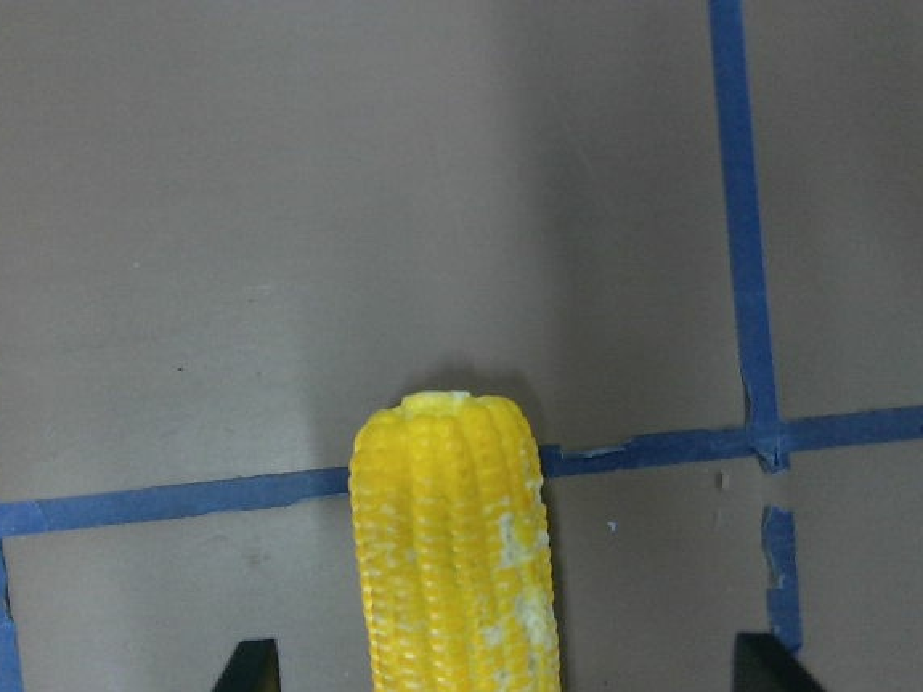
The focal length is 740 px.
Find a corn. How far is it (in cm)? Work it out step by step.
Position in the image: (450, 525)
Edges: (361, 592), (551, 575)
Apparent span = √((551 - 361)² + (592 - 575)²) = 191 px
Real span ≈ 5.0 cm
Distance = focal length · real span / apparent span = 740 · 5.0 / 191 = 19.4 cm
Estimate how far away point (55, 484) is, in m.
0.225
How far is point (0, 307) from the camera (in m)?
0.222
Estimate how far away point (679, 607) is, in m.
0.228
